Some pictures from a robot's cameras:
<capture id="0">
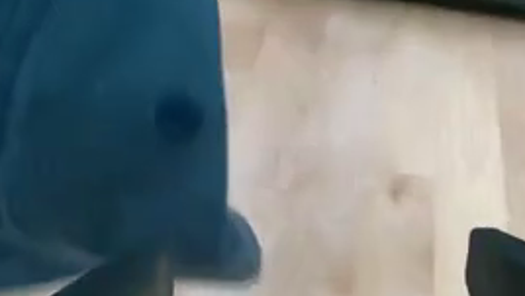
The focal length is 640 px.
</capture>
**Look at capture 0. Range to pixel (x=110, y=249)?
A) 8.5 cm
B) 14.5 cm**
B) 14.5 cm

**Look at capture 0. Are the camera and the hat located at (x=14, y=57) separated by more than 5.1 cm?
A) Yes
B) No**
A) Yes

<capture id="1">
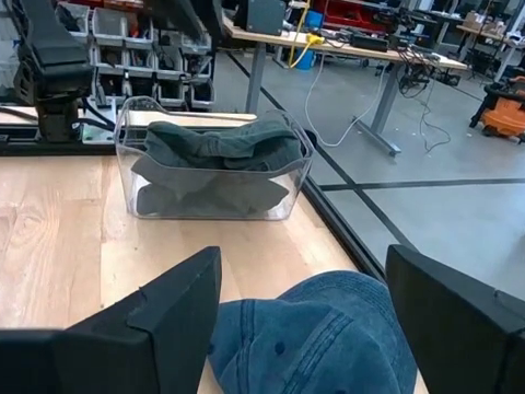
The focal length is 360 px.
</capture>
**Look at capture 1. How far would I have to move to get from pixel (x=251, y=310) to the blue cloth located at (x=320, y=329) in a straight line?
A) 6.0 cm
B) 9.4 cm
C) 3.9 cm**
A) 6.0 cm

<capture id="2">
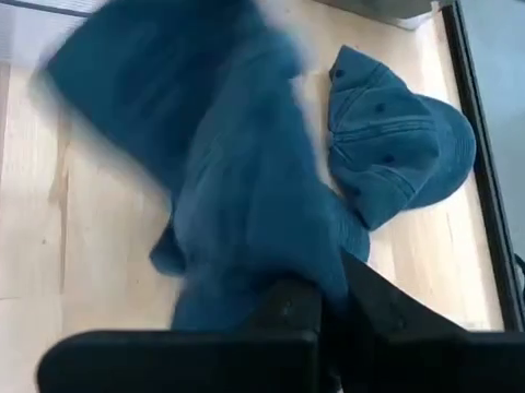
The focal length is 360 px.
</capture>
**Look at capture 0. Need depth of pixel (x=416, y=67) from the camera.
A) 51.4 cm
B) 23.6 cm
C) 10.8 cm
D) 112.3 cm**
A) 51.4 cm

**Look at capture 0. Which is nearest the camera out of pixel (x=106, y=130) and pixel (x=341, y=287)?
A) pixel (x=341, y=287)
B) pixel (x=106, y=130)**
B) pixel (x=106, y=130)

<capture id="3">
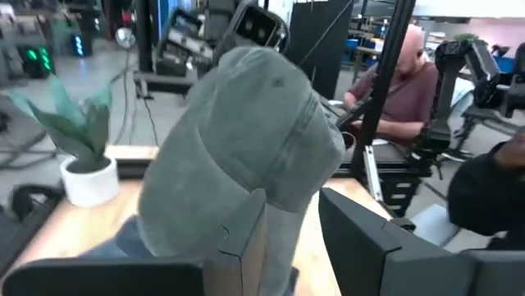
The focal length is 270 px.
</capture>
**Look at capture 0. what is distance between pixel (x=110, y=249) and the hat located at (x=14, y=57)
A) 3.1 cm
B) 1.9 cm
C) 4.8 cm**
C) 4.8 cm

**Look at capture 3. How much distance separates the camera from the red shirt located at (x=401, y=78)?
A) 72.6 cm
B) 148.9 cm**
B) 148.9 cm

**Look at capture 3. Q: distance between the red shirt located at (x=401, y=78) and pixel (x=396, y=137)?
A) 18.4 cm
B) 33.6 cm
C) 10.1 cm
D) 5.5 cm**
B) 33.6 cm

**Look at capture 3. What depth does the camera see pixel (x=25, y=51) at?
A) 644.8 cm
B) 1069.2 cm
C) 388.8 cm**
C) 388.8 cm

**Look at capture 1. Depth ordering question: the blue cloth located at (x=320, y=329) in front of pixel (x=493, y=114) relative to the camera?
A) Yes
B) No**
A) Yes

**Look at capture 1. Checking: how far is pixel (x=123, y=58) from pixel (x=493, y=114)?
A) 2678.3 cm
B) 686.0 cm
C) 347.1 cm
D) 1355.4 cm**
C) 347.1 cm

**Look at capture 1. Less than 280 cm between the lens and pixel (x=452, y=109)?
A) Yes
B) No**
B) No

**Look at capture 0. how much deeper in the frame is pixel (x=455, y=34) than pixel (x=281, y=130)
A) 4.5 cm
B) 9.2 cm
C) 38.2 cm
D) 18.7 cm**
B) 9.2 cm

